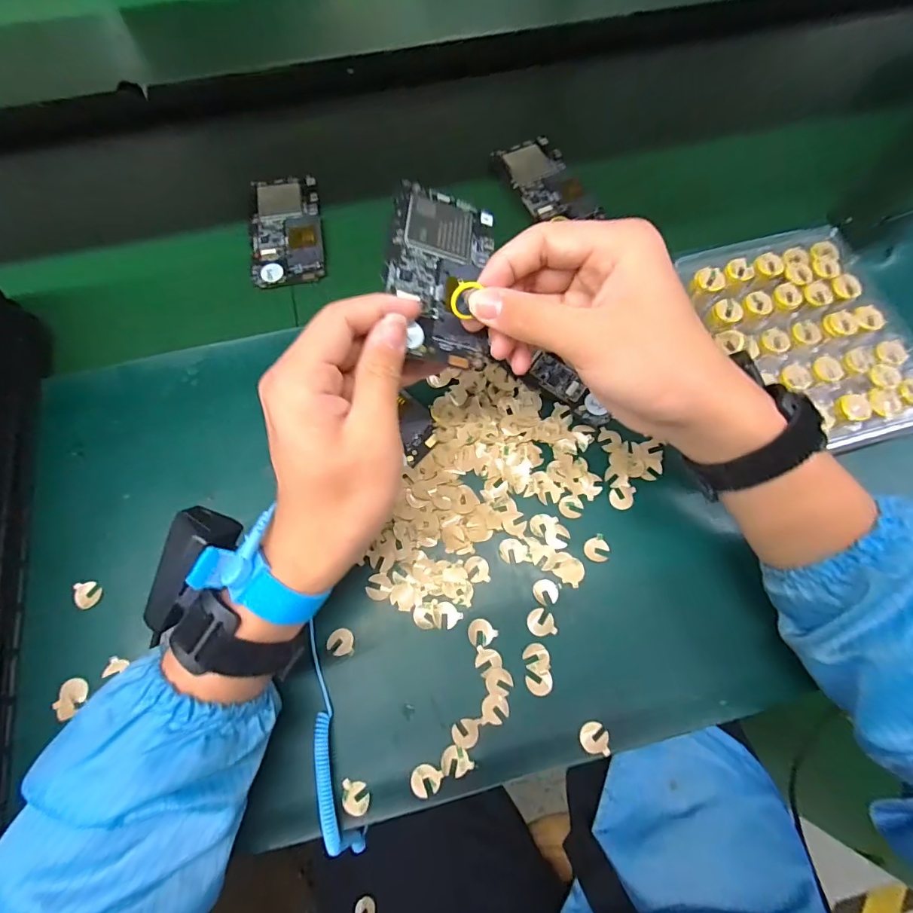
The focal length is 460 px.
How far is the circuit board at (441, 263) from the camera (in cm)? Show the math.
Edges: (442, 192), (435, 361)
Physical span ≈ 10.1 cm
Span in pixels = √((442 − 435)² + (361 − 192)²) = 169 px
Depth = focal length × physical span ÷ span in pixels = 460 × 10.1 ÷ 169 = 27.5 cm
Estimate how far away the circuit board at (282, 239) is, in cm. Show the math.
Edges: (287, 177), (286, 285)
Physical span ≈ 10.2 cm
Span in pixels = √((287 − 286)² + (285 − 177)²) = 108 px
Depth = focal length × physical span ÷ span in pixels = 460 × 10.2 ÷ 108 = 43.4 cm
